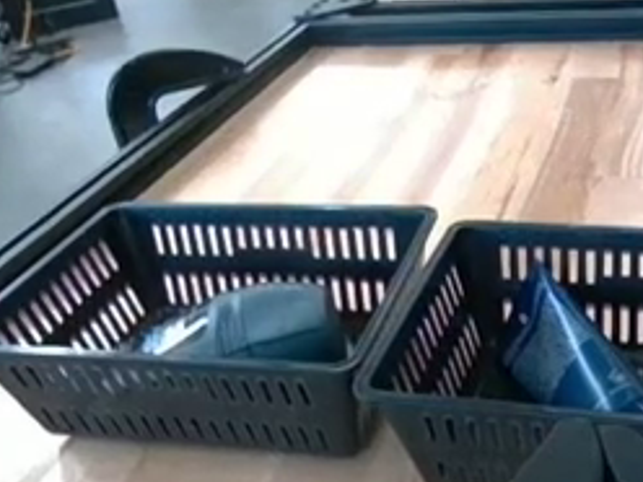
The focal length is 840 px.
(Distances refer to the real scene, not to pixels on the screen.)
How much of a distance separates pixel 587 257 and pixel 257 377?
13.4 centimetres

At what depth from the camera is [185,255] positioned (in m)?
0.41

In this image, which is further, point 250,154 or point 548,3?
point 548,3

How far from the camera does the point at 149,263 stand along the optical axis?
421mm

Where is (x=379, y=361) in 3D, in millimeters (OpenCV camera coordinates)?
(19, 40, 279)

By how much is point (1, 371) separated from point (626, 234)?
24.1 cm

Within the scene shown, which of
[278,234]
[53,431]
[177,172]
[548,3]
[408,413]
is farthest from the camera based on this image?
[548,3]

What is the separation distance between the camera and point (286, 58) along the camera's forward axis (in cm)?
77.1

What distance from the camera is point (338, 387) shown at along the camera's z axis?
0.29 meters

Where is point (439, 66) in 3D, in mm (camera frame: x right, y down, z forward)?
(99, -145, 712)

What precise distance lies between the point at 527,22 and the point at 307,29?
203mm

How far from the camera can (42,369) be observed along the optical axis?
33.4 centimetres

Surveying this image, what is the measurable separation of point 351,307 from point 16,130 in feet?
12.33

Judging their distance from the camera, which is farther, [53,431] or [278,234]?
[278,234]

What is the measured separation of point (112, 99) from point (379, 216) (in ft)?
1.21

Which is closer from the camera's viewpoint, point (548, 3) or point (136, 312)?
point (136, 312)

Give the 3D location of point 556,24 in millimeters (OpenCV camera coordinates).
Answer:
(203, -189, 724)

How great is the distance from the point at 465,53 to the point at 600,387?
50.4cm

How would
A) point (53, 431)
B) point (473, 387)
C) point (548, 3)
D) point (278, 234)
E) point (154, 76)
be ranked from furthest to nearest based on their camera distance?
1. point (548, 3)
2. point (154, 76)
3. point (278, 234)
4. point (53, 431)
5. point (473, 387)

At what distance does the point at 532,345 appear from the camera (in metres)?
0.32

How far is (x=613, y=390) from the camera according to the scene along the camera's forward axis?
10.55 inches

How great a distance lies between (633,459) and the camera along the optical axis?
3.37 inches

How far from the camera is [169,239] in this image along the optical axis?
0.41 meters
